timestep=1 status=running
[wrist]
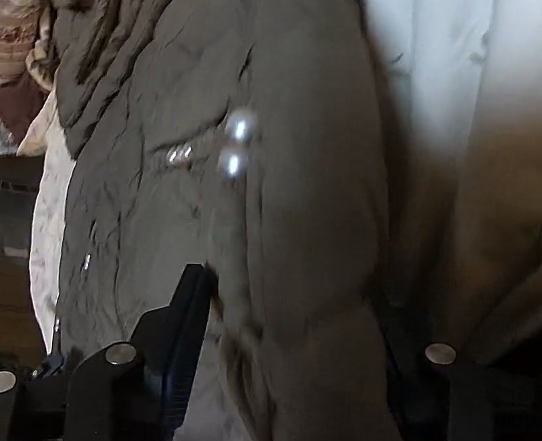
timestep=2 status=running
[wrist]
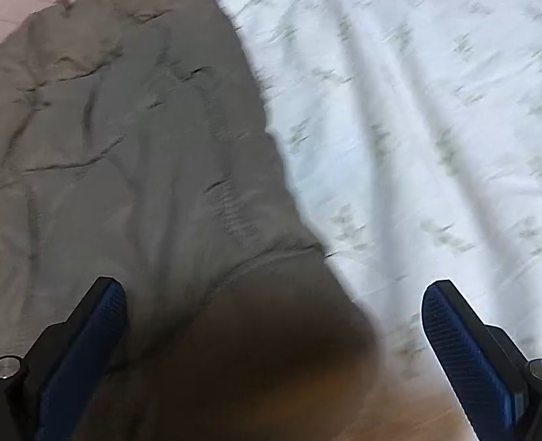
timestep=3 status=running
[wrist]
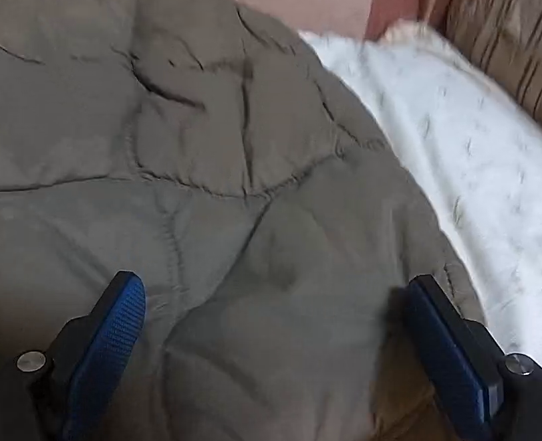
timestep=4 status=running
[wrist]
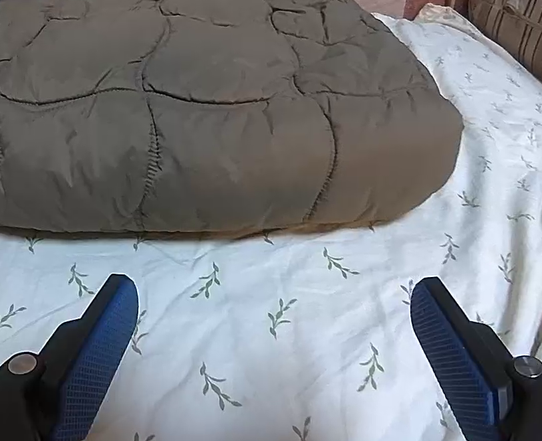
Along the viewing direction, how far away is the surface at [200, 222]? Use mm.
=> About 232 millimeters from the camera.
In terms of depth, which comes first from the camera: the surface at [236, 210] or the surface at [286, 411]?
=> That would be the surface at [286, 411].
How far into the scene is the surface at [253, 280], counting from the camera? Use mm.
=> Somewhere near 232 millimeters.
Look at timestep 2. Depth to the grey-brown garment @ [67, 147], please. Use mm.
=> Its depth is about 163 millimeters.
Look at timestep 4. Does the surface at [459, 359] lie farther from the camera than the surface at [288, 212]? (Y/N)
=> N.
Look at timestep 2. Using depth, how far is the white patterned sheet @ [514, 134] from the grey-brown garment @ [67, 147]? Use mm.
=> About 230 millimeters.
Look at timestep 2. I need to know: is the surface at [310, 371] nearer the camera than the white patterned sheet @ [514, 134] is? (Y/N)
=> Y.
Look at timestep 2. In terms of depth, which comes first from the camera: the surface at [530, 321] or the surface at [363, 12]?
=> The surface at [530, 321] is nearer the lens.
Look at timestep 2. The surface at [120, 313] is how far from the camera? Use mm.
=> The depth is 115 millimeters.
